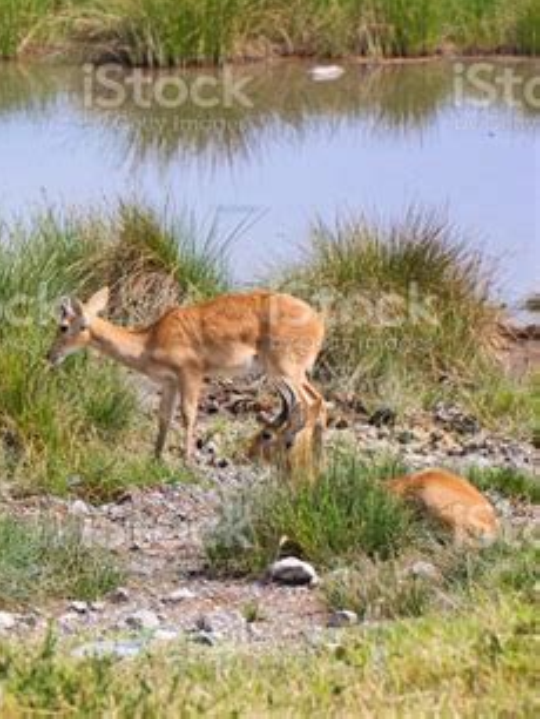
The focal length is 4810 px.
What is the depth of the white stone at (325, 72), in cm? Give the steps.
Edges: (309, 74), (346, 71)
Real span ≈ 38.5 cm
Span in pixels = √((346 − 309)² + (74 − 71)²) = 37 px
Depth = focal length × real span / span in pixels = 4810 × 38.5 / 37 = 5005.0 cm
